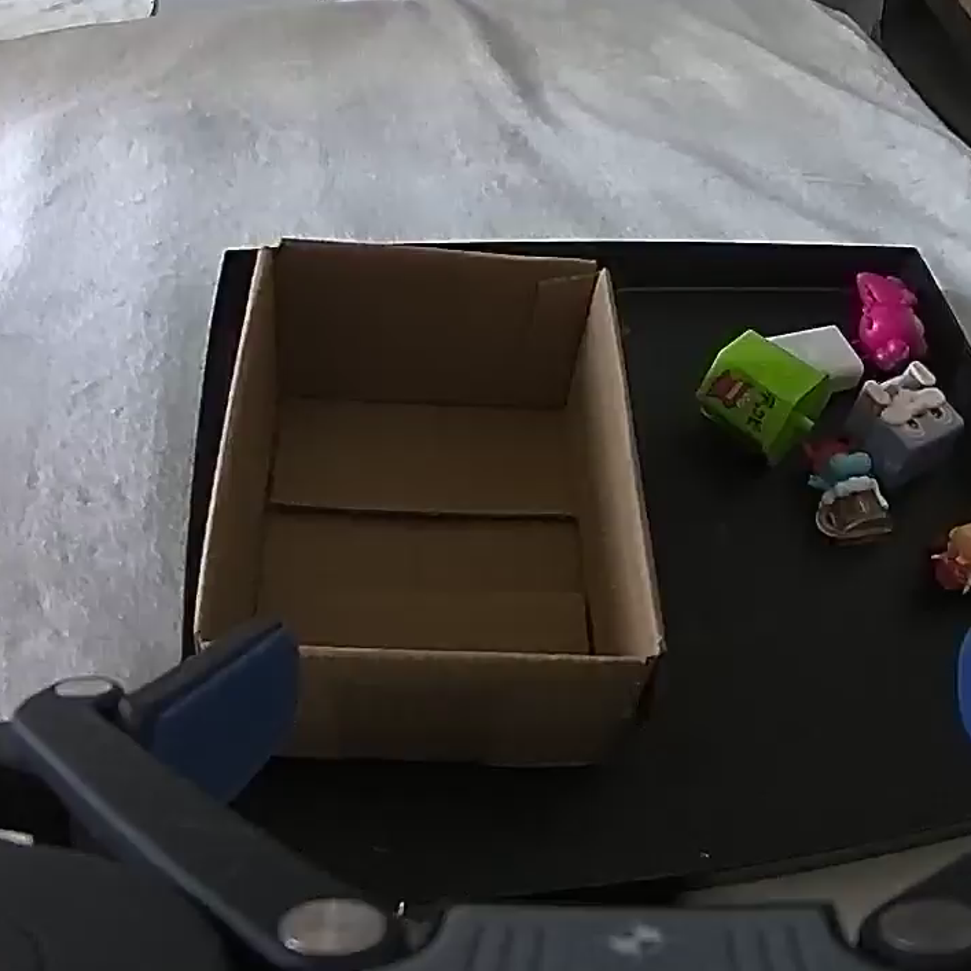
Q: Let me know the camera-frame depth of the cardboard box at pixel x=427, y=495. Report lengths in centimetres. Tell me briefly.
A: The depth is 42.3 centimetres.
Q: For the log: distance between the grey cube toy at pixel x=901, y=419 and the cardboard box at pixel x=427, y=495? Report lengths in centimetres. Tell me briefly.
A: Just about 21.7 centimetres.
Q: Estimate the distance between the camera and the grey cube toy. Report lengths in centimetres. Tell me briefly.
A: 46.3 centimetres from the camera.
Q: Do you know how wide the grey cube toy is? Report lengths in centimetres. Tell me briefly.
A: Around 4.6 centimetres, I'd say.
